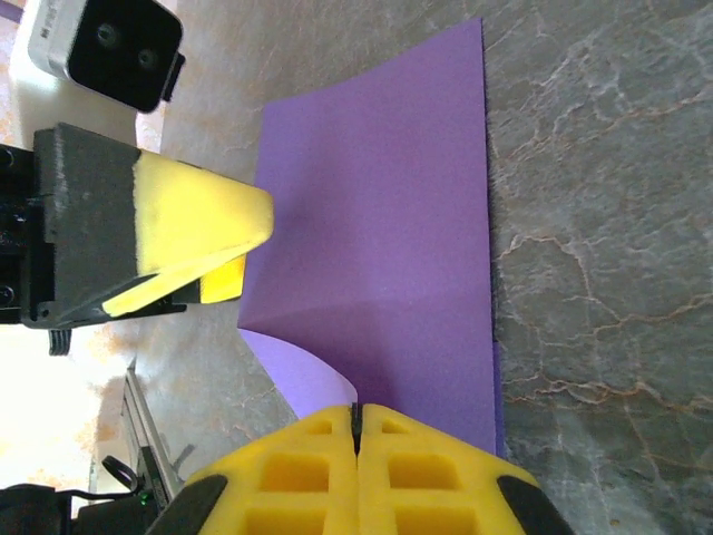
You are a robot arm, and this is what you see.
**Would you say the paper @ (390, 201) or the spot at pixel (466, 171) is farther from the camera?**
The paper @ (390, 201).

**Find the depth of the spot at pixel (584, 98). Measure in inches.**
4.0 inches.

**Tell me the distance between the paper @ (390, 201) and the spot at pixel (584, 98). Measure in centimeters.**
6.6 centimeters.

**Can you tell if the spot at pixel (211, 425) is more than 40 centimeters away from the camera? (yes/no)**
No.

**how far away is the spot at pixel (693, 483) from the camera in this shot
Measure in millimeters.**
80 millimeters.

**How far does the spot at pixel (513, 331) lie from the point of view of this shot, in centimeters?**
11.3 centimeters.

